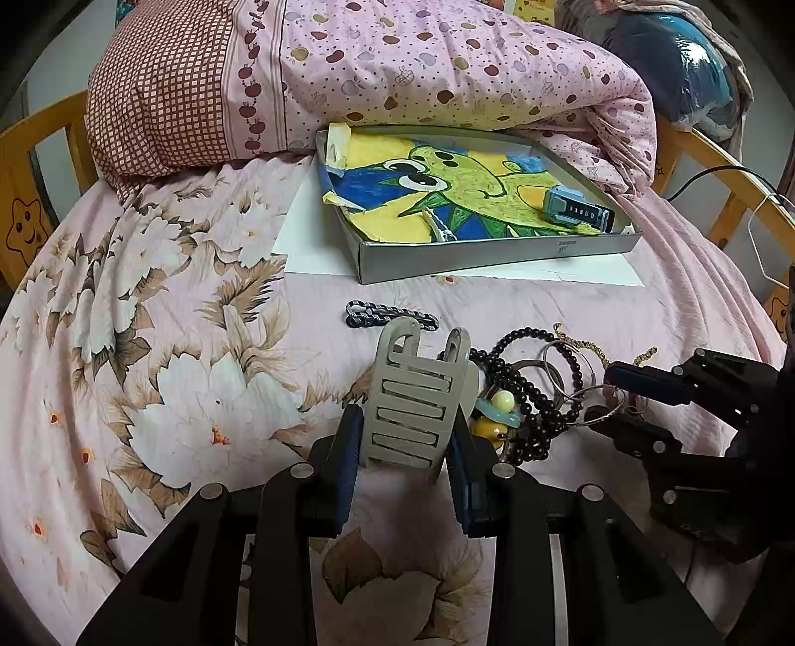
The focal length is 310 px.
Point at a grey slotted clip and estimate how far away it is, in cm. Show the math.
Location: (415, 393)
Edge pixels: (370, 388), (458, 406)
Apparent size = sqrt((458 - 370)^2 + (406 - 388)^2) = 90 px
Actual size: about 3.0 cm
Distance = focal length * actual size / apparent size = 310 * 3.0 / 90 = 10.3 cm
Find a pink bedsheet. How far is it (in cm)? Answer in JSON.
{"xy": [164, 360], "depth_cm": 14.7}
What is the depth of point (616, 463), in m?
0.14
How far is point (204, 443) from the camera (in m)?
0.12
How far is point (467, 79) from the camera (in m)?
0.26
